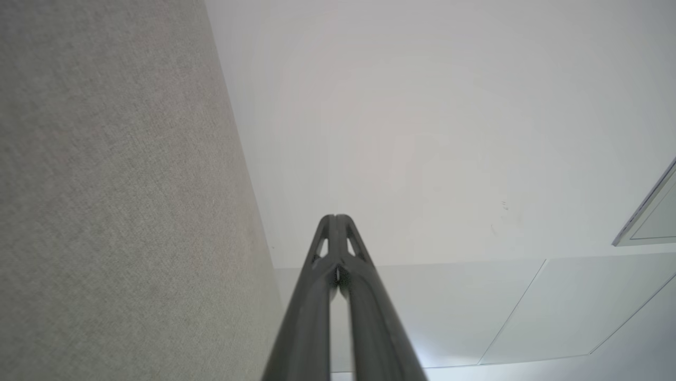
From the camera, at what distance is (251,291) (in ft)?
1.338

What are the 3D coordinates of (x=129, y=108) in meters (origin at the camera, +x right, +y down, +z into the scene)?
(-0.145, -0.051, 0.178)

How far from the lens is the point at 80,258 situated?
0.460ft

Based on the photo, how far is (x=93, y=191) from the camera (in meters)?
0.149

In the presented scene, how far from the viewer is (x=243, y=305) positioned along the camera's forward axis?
0.372 metres

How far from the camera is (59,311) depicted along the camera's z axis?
0.422 ft

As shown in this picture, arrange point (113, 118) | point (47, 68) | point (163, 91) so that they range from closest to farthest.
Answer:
point (47, 68), point (113, 118), point (163, 91)

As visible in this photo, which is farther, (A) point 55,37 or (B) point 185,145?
(B) point 185,145

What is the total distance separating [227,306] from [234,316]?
0.095ft

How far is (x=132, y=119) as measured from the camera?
0.591 ft

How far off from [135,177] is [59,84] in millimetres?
71

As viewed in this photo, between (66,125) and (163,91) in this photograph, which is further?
(163,91)

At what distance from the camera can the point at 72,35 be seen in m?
0.137

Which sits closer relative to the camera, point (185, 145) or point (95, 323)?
point (95, 323)

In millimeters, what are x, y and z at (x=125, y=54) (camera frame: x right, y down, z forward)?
(-147, -89, 176)

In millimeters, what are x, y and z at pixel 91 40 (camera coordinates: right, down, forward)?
(-148, -85, 149)

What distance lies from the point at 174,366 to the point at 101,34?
259mm

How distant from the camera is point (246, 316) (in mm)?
384

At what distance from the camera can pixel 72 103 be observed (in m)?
0.137

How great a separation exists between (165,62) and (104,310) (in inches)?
7.75

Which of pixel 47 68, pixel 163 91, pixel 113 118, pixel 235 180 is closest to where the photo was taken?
pixel 47 68

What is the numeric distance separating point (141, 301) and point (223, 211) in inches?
5.72

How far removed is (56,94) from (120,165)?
53 mm
